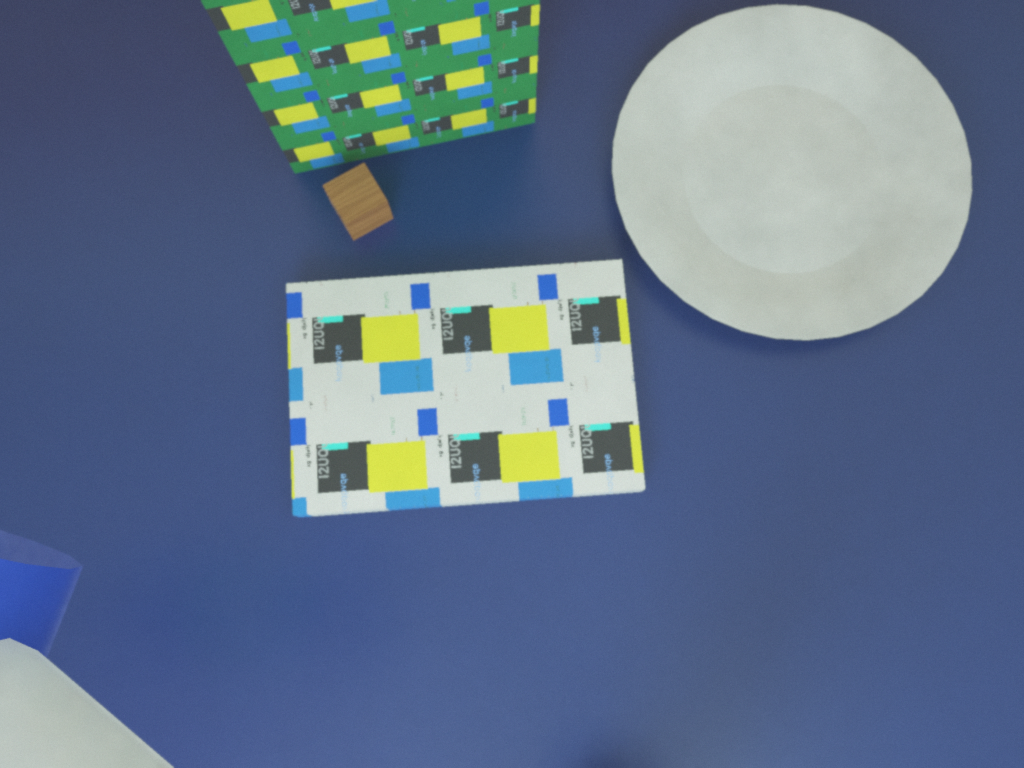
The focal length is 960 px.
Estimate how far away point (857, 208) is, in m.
0.73
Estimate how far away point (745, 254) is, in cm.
71.9
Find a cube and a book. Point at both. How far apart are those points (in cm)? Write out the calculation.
Cube: pixel (358, 201), depth ≈ 69.6 cm
Book: pixel (461, 389), depth ≈ 68.2 cm
Difference across the image ≈ 15.6 cm
Depth difference = 69.6 − 68.2 = 1.4 cm
Total distance = √(difference across the image² + depth difference²) = √(15.6² + 1.4²) = 15.7 cm
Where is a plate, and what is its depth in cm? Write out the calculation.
Position in the image: (792, 172)
Edge pixels: (622, 108), (961, 235)
Size in the image = √((961 − 622)² + (235 − 108)²) = 362 px
Physical size ≈ 26.5 cm
Distance from the camera = focal length × physical size ÷ size in the image = 960 × 26.5 ÷ 362 = 70.3 cm
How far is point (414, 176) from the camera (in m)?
0.74
